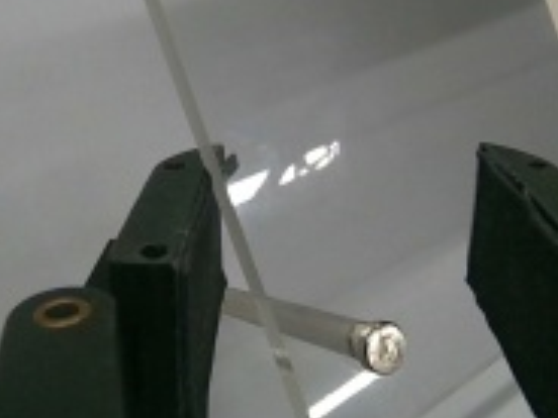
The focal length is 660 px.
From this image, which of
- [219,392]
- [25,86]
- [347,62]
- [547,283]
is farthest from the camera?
[347,62]

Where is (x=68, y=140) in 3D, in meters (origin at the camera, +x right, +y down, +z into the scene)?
(-0.054, -0.018, 0.168)

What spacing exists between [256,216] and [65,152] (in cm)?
5.1

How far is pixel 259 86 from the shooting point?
19.0 cm

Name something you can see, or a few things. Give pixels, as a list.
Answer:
- small silver metal standoff pin [374, 346]

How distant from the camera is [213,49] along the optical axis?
0.191 m

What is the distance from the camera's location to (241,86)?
188 mm

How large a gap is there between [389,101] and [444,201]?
0.036 m

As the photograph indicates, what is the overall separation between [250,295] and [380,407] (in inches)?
1.53

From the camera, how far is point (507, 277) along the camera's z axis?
89 mm

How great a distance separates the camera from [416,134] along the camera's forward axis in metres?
0.200

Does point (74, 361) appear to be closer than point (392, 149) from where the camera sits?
Yes

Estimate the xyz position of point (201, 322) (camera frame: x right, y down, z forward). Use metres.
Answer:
(-0.010, 0.014, 0.082)

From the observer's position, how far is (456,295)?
0.175 metres

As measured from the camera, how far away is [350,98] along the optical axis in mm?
198

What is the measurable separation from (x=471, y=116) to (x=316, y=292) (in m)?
0.086

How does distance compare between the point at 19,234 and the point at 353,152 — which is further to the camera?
the point at 353,152

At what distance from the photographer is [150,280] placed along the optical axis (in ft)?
0.237
